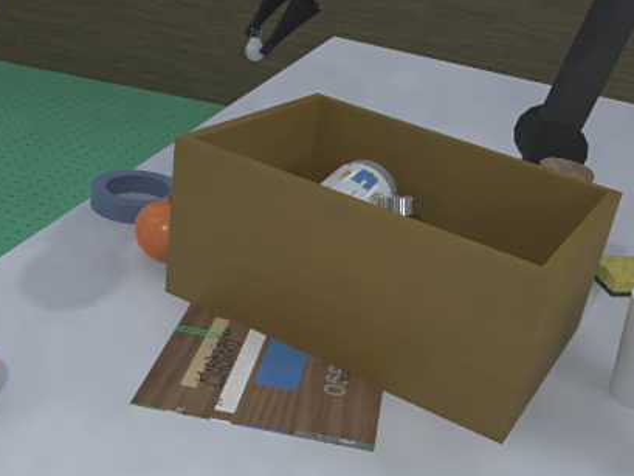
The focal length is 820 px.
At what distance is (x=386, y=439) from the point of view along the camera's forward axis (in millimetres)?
700

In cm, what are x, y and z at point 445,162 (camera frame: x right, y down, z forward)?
(14.6, -8.6, 93.1)

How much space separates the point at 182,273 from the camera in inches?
33.54

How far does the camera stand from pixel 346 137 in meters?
0.989

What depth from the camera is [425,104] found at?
1.667 meters

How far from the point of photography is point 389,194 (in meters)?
0.910

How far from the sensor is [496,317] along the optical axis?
0.677 m

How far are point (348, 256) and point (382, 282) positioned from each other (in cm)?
3.9

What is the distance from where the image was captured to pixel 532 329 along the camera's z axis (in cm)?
66.3

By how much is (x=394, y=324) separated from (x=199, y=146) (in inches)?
9.76

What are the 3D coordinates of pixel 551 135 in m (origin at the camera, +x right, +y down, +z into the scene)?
(0.315, -0.138, 1.095)

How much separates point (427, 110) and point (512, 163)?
0.759 meters

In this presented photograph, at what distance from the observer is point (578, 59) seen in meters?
1.074

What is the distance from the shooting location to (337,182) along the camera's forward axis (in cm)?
88.0

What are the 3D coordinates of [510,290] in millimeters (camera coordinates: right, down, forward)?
(158, 43, 663)
